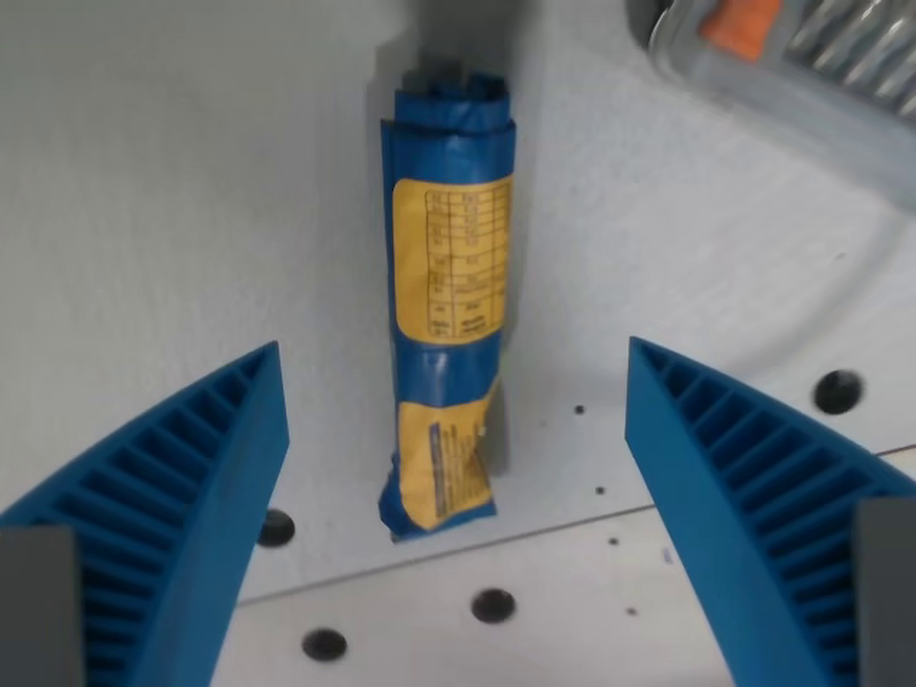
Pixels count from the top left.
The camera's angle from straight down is 27 deg.
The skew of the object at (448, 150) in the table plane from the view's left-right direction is 89 deg.
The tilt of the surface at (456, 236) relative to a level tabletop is 1 deg.
